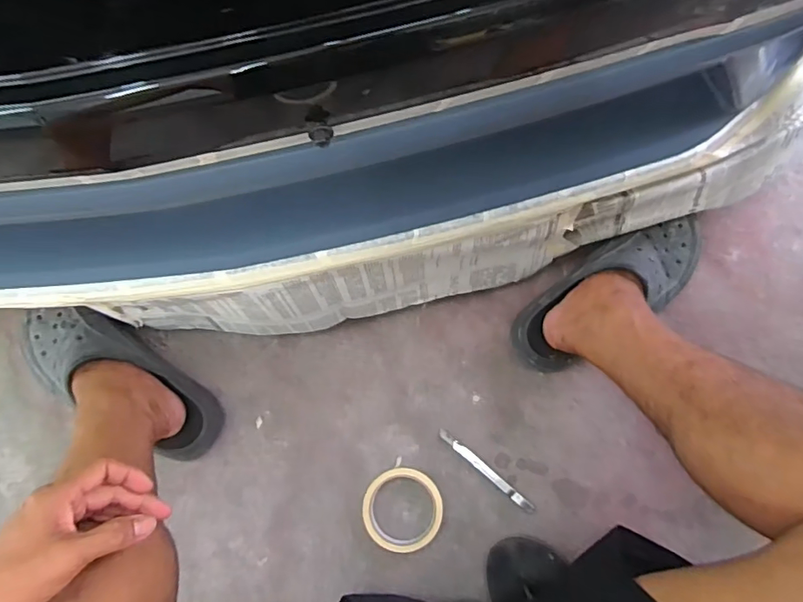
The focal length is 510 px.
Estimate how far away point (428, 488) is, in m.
0.618
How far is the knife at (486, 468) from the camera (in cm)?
64.5
